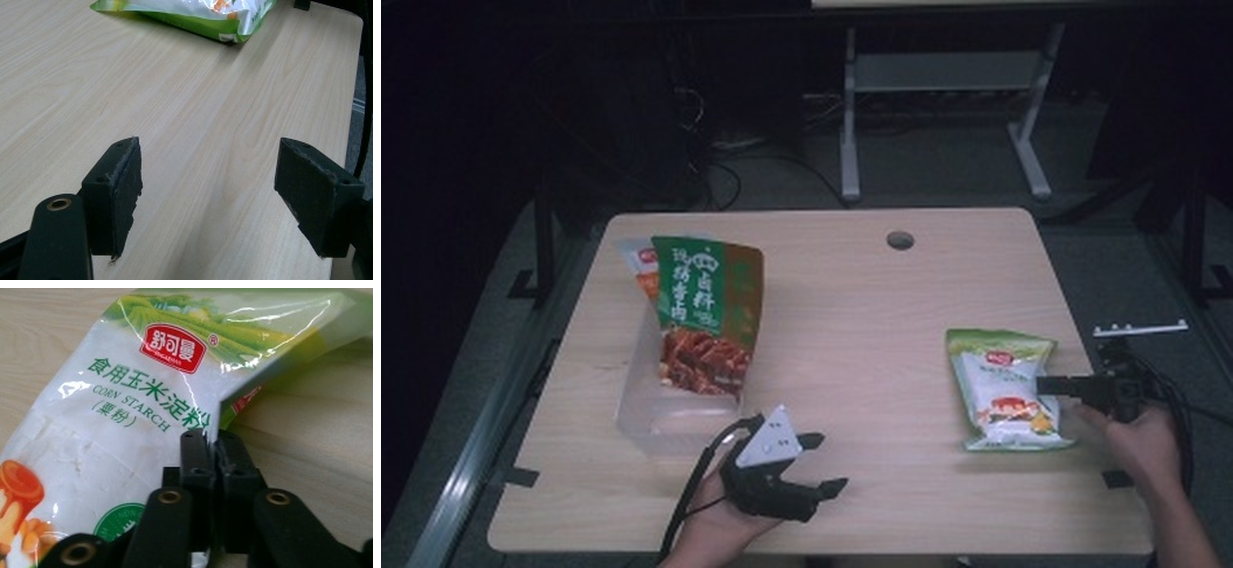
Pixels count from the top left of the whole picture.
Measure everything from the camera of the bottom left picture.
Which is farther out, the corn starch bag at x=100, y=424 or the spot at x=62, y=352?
The spot at x=62, y=352.
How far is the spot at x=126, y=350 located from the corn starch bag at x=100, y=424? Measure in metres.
About 0.043 metres.
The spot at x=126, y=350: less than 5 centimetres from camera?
No.
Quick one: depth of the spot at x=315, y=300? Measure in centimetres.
About 8.9 centimetres.
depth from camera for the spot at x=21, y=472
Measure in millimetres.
About 100 millimetres.
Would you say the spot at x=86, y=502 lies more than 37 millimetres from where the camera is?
Yes.
